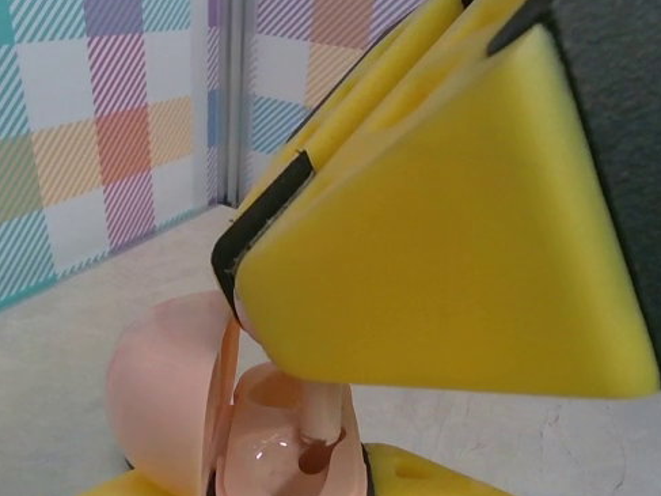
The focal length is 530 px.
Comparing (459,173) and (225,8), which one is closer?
(459,173)

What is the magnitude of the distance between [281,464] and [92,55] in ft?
2.113

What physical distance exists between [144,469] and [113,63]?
0.663 meters

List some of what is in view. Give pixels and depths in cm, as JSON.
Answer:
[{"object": "whitish earbud", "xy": [318, 421], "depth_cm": 7.4}, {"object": "open pink charging case", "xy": [170, 397], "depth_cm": 6.1}]

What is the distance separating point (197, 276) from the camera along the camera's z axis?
645 mm

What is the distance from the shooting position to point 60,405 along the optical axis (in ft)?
1.422

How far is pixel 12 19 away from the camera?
0.506 meters

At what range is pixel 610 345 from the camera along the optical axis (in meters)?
0.047

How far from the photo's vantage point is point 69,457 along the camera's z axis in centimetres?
38.8

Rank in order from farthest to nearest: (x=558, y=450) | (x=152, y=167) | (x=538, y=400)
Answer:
1. (x=152, y=167)
2. (x=538, y=400)
3. (x=558, y=450)

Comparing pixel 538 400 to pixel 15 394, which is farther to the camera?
pixel 538 400

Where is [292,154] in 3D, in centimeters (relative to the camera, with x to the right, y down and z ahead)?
(-0.6, -1.6, 9.0)

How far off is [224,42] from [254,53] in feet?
0.156

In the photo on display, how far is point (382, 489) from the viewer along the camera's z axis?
0.069m

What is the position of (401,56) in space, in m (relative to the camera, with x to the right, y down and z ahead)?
(0.011, -0.030, 0.086)

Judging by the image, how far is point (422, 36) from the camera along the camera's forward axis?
0.287ft

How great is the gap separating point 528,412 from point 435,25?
1.597ft

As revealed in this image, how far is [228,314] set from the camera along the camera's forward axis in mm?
76
